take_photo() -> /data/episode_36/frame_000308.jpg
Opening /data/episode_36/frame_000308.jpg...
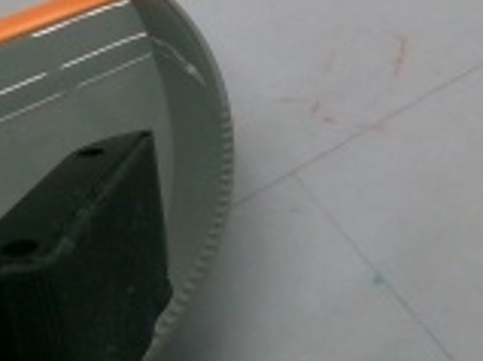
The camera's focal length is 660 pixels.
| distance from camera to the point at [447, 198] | 0.188 m |
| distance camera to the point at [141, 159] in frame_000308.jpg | 0.103 m |
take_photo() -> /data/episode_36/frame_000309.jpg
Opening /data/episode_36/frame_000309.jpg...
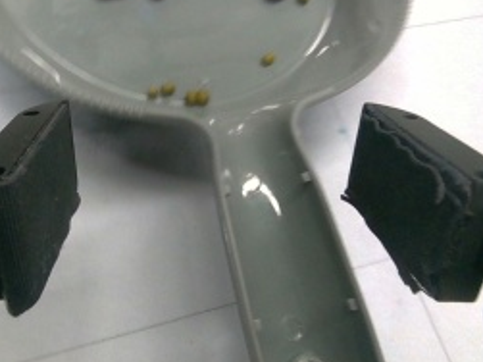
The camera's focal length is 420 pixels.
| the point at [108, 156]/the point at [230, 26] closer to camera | The point at [108, 156] |
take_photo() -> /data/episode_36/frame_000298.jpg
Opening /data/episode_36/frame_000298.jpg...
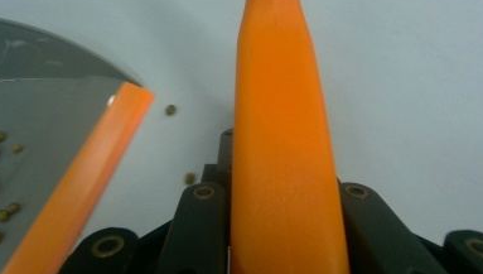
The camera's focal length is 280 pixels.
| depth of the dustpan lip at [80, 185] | 0.125 m |
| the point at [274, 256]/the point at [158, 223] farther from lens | The point at [158, 223] |
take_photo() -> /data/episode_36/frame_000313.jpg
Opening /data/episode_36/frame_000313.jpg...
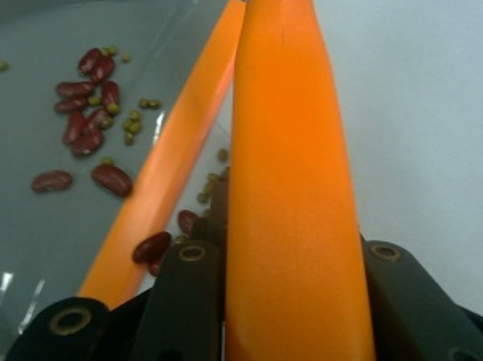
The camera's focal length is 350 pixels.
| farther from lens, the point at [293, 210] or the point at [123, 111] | The point at [123, 111] |
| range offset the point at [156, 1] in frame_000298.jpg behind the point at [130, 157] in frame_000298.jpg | 0.045 m |
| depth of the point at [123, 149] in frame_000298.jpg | 0.134 m |
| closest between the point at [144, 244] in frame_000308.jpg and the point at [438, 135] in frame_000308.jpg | The point at [144, 244] in frame_000308.jpg |
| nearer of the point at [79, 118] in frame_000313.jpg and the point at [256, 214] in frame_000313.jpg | The point at [256, 214] in frame_000313.jpg |
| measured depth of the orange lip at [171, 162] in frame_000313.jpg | 0.142 m |
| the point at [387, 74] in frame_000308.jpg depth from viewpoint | 0.217 m |
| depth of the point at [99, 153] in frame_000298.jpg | 0.132 m |
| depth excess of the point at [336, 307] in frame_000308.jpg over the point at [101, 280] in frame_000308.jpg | 0.085 m |
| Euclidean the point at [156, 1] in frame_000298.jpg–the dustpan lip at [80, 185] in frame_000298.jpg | 0.124 m |
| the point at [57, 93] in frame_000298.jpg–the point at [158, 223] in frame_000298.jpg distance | 0.092 m |
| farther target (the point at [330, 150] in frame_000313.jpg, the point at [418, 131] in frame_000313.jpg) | The point at [418, 131] in frame_000313.jpg |
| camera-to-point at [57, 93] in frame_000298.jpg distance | 0.147 m |
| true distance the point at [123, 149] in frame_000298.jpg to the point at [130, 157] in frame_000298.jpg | 0.006 m |
